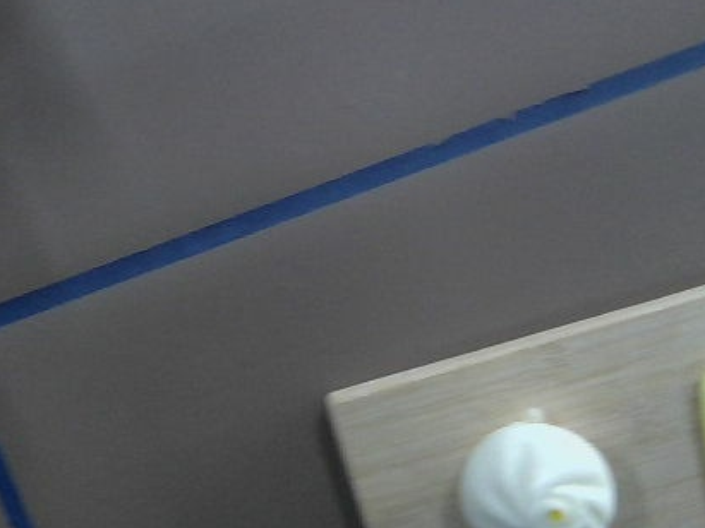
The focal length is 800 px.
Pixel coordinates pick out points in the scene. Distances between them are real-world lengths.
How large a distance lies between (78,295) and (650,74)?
265mm

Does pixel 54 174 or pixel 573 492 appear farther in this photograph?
pixel 54 174

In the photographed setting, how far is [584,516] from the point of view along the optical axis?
305 mm

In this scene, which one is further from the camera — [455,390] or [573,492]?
[455,390]

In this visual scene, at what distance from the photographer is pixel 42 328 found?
1.124 feet

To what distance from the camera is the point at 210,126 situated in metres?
0.344

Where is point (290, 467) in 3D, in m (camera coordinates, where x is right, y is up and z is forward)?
(-0.027, -0.090, 0.351)

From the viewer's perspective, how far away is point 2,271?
34.1 cm

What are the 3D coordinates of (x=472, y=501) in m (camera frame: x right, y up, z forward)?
(0.048, -0.095, 0.320)

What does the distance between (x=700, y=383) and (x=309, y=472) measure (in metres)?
0.169

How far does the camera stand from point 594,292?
0.355m

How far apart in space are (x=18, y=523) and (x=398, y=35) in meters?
0.273

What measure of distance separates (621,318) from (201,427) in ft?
0.611

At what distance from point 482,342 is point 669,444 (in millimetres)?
87

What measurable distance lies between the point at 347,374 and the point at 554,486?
97 millimetres

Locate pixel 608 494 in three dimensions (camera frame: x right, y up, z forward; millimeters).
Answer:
(99, -90, 316)

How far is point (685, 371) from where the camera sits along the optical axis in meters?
0.342

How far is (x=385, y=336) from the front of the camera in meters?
0.351

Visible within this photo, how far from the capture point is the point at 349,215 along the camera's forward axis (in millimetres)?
348

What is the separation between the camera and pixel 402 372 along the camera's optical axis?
1.145 feet
